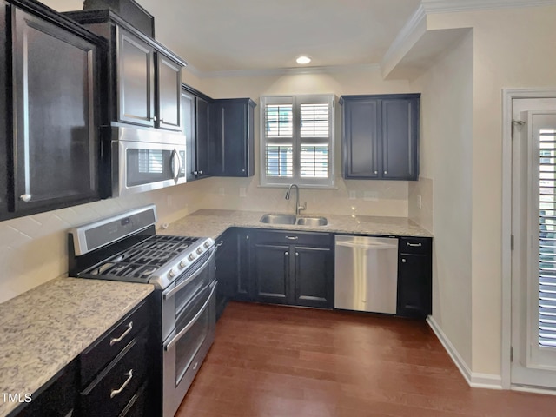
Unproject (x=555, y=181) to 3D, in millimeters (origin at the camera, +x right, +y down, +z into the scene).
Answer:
(1832, -181, 2010)

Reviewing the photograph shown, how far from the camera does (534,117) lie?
6.61 feet

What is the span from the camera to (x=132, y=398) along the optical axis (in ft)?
5.04

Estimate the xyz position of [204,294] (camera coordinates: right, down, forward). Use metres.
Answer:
(-0.57, 0.66, 2.36)

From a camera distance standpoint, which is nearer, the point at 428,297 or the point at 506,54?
the point at 506,54

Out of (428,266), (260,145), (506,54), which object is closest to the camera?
(506,54)

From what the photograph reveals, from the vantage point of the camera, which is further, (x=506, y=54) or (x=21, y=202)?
(x=506, y=54)

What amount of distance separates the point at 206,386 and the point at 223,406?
0.75 feet

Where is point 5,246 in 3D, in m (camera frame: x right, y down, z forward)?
(-1.35, 0.19, 1.51)

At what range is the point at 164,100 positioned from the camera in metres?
2.18

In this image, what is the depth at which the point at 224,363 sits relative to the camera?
2393mm

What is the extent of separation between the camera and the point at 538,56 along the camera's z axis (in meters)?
2.03

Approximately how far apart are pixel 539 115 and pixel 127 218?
2.97 meters

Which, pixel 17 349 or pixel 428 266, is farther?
pixel 428 266

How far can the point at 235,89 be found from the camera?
3.97 m

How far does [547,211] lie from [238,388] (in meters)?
2.42

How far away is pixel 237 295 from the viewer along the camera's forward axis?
343cm

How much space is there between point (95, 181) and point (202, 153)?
183 cm

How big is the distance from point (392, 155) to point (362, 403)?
95.6 inches

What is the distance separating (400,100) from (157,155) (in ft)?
8.57

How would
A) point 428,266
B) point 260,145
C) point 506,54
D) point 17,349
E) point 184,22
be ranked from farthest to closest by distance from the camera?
1. point 260,145
2. point 428,266
3. point 184,22
4. point 506,54
5. point 17,349

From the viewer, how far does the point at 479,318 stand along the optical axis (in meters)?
2.16

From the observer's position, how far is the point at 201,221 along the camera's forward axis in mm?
3367
